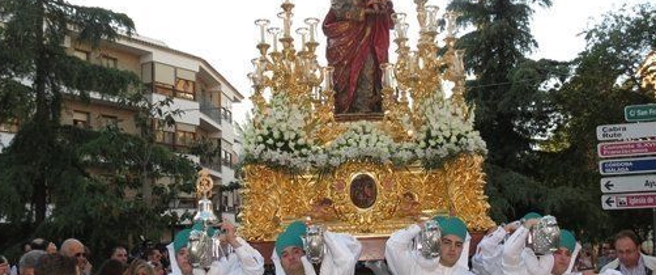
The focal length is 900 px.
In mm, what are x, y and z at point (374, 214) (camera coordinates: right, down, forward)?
(613, 1009, 11848)

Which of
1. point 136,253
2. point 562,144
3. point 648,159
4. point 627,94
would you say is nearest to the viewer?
point 648,159

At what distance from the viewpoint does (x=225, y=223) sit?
24.5 feet

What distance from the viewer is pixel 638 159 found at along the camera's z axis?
30.9 ft

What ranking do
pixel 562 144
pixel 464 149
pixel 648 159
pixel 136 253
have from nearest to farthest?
pixel 648 159 < pixel 464 149 < pixel 136 253 < pixel 562 144

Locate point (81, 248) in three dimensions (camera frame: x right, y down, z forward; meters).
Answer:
(-2.52, 1.13, 9.23)

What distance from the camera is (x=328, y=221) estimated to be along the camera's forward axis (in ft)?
39.3

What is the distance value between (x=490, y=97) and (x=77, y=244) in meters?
16.1

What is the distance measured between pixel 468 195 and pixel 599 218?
38.3ft

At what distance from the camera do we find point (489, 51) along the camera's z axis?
2404cm

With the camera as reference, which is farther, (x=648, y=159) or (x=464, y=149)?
(x=464, y=149)

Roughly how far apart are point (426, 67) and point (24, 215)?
12138 millimetres

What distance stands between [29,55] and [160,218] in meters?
4.69

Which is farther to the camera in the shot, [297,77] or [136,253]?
[136,253]

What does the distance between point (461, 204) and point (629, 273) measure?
3520mm

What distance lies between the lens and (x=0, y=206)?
66.4 ft

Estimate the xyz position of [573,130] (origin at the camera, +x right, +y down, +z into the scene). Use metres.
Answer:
(5.78, -0.17, 21.11)

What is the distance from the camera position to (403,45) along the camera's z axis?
40.8 feet

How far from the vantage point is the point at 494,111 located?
23.1 meters

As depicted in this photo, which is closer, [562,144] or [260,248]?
[260,248]

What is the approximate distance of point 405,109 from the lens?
40.3 ft

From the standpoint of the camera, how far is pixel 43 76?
21.1 metres

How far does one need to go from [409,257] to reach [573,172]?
16.0m
